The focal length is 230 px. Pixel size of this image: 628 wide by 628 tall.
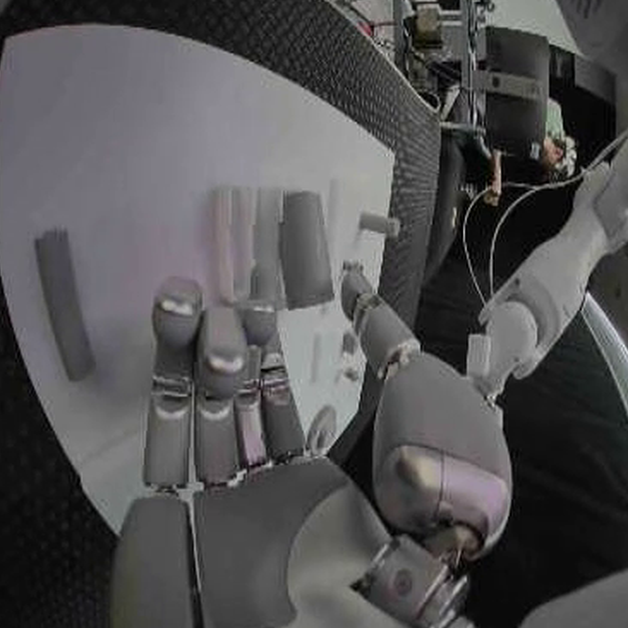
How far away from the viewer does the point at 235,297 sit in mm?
135

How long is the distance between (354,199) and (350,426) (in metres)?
0.342

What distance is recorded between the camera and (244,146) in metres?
0.120

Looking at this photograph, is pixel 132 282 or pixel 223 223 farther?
pixel 223 223

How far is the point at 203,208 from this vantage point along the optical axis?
0.367ft

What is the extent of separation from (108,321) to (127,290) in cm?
1.5

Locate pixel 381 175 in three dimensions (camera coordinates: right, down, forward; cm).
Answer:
(8.6, -14.1, 26.9)

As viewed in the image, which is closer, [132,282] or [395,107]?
[132,282]

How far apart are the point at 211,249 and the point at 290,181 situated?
0.070 meters

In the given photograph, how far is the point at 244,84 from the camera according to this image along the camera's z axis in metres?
0.107

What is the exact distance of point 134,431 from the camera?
0.331 feet

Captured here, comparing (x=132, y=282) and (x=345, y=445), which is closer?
(x=132, y=282)

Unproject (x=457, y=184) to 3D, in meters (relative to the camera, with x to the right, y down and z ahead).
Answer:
(0.922, -0.676, 1.246)

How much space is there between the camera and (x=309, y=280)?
150 mm

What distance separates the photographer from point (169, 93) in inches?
3.10

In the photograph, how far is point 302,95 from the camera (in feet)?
0.463

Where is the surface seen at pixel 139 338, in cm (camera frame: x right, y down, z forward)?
(-9.0, 0.9, 9.9)

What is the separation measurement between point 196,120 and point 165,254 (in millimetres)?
58

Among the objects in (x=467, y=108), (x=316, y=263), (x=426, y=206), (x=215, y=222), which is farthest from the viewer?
(x=467, y=108)

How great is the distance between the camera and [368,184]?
0.243 meters

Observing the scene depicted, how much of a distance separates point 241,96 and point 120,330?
0.121m

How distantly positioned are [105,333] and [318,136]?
178 millimetres

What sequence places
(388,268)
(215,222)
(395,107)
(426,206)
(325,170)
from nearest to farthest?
(215,222)
(325,170)
(395,107)
(388,268)
(426,206)
